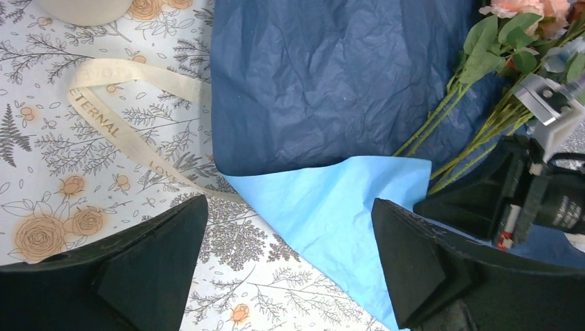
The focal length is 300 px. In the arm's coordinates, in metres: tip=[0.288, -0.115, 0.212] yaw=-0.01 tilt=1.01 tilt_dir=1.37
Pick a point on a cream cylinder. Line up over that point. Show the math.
Cream cylinder: pixel (86, 13)
Where the gripper would land: (248, 203)
Error right in the image ≈ -0.162 m
Error up in the image ≈ 0.190 m
Image right, in the arm's axes = (cos(yaw), sin(yaw)) = (cos(-0.01), sin(-0.01)) = (1.000, -0.010)
Image up, in the arm's axes = (-sin(yaw), cos(yaw)) = (0.010, 1.000)
Move = error right × image right + error up × image up = -0.162 × (1.000, -0.010) + 0.190 × (0.010, 1.000) = (-0.160, 0.192) m
New position = tip + move = (0.288, -0.115) + (-0.160, 0.192) = (0.128, 0.077) m
Length of the move = √((-0.160)² + 0.192²) = 0.250 m
Lined up already (within 0.02 m)? 0.250 ≥ 0.02, so no
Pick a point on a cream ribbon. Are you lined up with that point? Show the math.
Cream ribbon: pixel (102, 72)
Where the gripper would land: (248, 203)
Error right in the image ≈ -0.146 m
Error up in the image ≈ 0.133 m
Image right, in the arm's axes = (cos(yaw), sin(yaw)) = (cos(-0.01), sin(-0.01)) = (1.000, -0.010)
Image up, in the arm's axes = (-sin(yaw), cos(yaw)) = (0.010, 1.000)
Move = error right × image right + error up × image up = -0.146 × (1.000, -0.010) + 0.133 × (0.010, 1.000) = (-0.145, 0.134) m
New position = tip + move = (0.288, -0.115) + (-0.145, 0.134) = (0.143, 0.019) m
Length of the move = √((-0.145)² + 0.134²) = 0.197 m
Lined up (within 0.02 m)? 0.197 ≥ 0.02, so no
